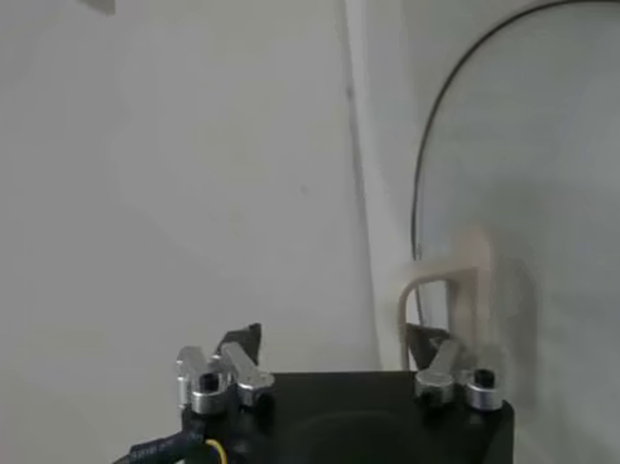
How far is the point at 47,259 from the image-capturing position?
48.4 centimetres

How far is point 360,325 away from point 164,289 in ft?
0.821

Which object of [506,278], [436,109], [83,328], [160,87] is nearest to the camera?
[506,278]

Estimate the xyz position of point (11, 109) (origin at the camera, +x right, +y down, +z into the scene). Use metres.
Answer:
(-0.326, -0.134, 0.452)

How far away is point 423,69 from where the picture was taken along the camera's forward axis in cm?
27.9

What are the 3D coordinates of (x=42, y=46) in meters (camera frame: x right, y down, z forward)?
(-0.288, -0.200, 0.444)

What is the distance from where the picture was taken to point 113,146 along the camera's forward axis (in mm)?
470

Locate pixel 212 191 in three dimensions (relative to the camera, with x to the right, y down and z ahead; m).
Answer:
(-0.115, -0.048, 0.490)

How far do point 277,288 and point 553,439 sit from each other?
14.37 inches

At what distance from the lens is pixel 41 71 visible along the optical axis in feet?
1.471

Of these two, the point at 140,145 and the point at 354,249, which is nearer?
the point at 140,145

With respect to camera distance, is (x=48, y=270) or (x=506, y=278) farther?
(x=48, y=270)

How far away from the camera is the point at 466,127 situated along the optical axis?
0.231 metres

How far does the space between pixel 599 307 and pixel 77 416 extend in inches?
23.08

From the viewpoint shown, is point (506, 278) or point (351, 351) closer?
point (506, 278)

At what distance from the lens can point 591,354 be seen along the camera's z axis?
0.158 m

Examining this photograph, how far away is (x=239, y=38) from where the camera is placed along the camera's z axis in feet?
1.522

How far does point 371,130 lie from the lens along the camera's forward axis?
0.427 meters

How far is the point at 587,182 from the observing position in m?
0.148

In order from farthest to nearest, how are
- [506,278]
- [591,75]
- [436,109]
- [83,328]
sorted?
[83,328], [436,109], [506,278], [591,75]

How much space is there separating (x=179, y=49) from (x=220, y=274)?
0.260m

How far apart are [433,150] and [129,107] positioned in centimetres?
35.1

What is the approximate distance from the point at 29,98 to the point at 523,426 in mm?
541
